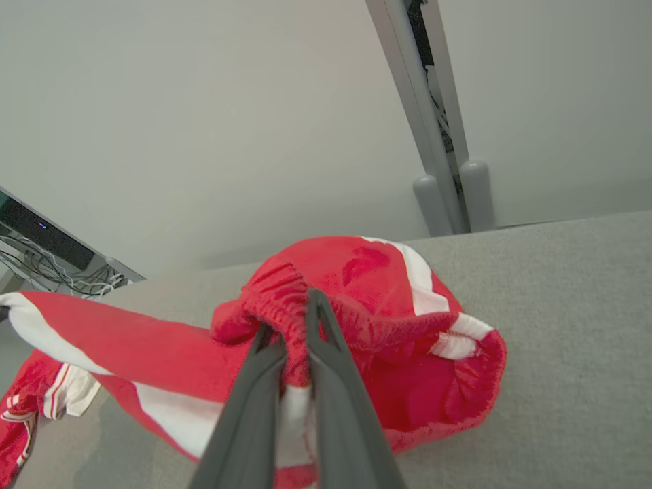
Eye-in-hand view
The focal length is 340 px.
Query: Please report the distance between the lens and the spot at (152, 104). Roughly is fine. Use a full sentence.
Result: The range from the camera to the spot at (152, 104) is 20 inches.
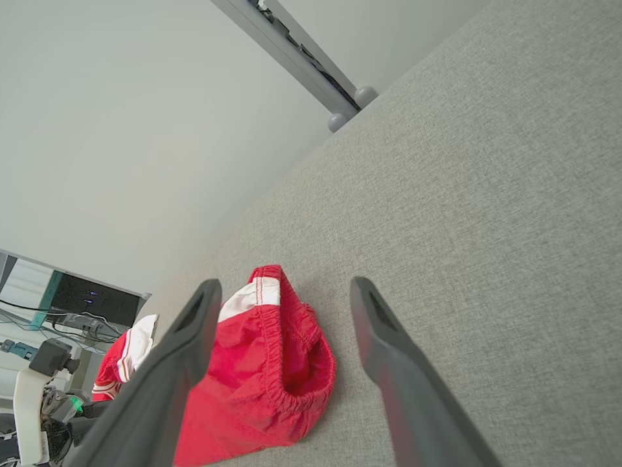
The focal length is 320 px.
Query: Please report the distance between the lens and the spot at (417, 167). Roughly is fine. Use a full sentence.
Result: The range from the camera to the spot at (417, 167) is 11 inches.
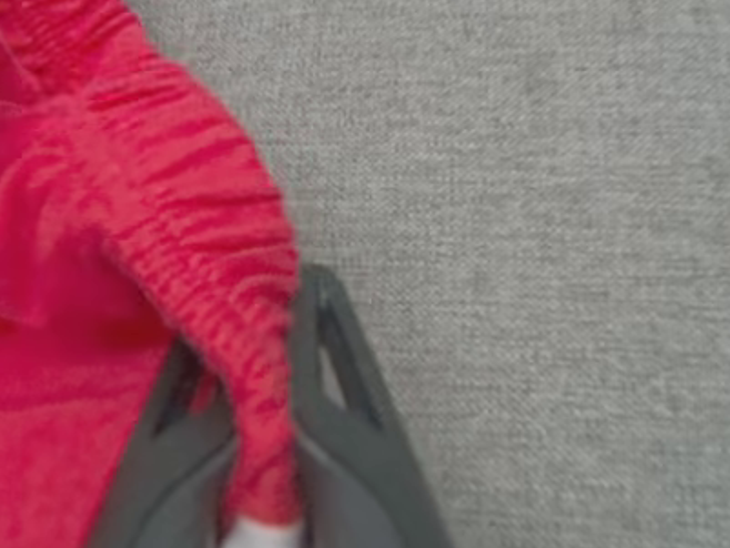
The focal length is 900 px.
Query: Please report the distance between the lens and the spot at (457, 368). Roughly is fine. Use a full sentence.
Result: The range from the camera to the spot at (457, 368) is 5 inches.
